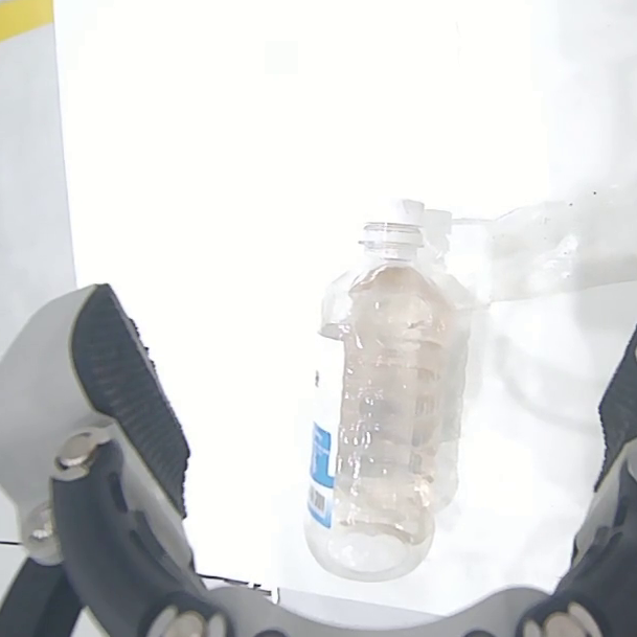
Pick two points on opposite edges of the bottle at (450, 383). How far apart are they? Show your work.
True size: about 15.4 cm
Endpoints: (444, 212), (455, 494)
Size in the image = sqrt((455 - 444)^2 + (494 - 212)^2) = 282 px
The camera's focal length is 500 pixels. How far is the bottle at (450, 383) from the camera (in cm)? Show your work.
Distance from the camera = focal length * true size / size in the image = 500 * 15.4 / 282 = 27.3 cm
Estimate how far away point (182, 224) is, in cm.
31.7
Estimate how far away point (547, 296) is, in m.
0.253
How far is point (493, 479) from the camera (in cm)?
26.9
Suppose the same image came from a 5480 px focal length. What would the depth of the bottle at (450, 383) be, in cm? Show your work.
Distance from the camera = focal length * true size / size in the image = 5480 * 15.4 / 282 = 299.3 cm
